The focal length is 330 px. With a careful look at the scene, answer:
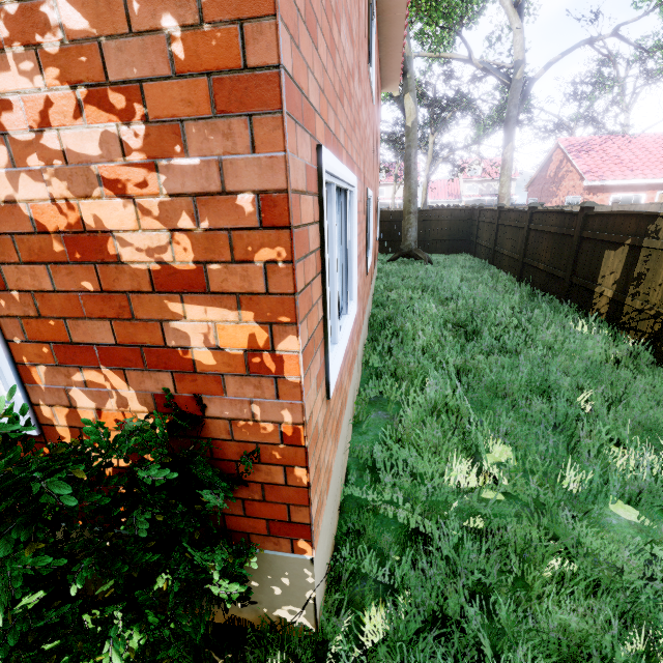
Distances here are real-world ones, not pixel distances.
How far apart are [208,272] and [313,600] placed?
1.99 m

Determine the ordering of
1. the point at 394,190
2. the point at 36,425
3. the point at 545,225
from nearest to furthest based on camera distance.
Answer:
the point at 36,425 → the point at 545,225 → the point at 394,190

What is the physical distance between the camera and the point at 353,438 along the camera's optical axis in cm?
394

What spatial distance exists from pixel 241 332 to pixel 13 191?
3.56 feet

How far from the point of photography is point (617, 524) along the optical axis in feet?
9.21

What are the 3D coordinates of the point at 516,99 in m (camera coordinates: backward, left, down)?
(-20.86, -11.64, -14.57)

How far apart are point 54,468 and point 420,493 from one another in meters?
2.77

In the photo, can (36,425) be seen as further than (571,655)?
No

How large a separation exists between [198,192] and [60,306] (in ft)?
2.93

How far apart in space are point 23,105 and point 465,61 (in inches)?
1140

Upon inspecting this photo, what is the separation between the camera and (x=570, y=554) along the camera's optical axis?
95.3 inches

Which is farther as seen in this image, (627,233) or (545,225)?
(545,225)

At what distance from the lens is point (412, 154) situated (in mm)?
14172

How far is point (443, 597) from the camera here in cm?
221

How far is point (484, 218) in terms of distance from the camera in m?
15.2

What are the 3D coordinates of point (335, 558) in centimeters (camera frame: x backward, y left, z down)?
(-245, -3, 168)

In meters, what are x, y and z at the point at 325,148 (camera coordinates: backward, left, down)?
(-1.67, 0.03, -0.92)

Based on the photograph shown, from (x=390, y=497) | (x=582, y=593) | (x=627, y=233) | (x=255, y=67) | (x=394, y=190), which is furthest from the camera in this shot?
(x=394, y=190)

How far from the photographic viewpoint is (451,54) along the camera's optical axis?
73.8ft

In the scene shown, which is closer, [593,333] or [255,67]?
[255,67]

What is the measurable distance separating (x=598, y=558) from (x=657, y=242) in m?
5.38

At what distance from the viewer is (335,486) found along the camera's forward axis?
2670 millimetres

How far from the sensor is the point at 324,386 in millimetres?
1999
